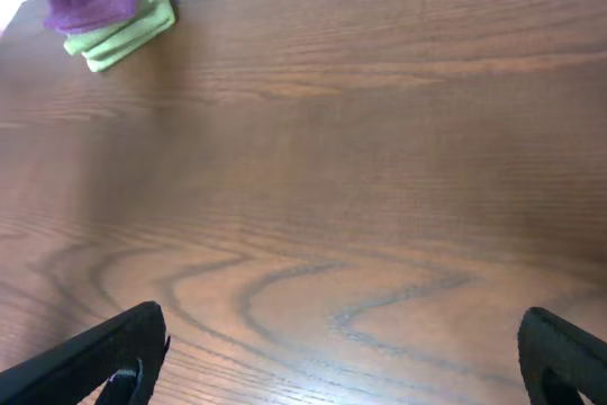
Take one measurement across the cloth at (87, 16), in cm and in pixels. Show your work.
True size ≈ 12.2 cm
Opposite edges: (48, 16), (134, 16)
Size in pixels = 134 - 48 = 86 px
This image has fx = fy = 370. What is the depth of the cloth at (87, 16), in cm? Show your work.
Distance from the camera = focal length * true size / size in pixels = 370 * 12.2 / 86 = 52.5 cm
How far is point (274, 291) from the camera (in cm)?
32.0
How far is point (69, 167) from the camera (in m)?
0.51
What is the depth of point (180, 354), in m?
0.33
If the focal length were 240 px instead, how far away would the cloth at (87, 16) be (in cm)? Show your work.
Distance from the camera = focal length * true size / size in pixels = 240 * 12.2 / 86 = 34.0 cm
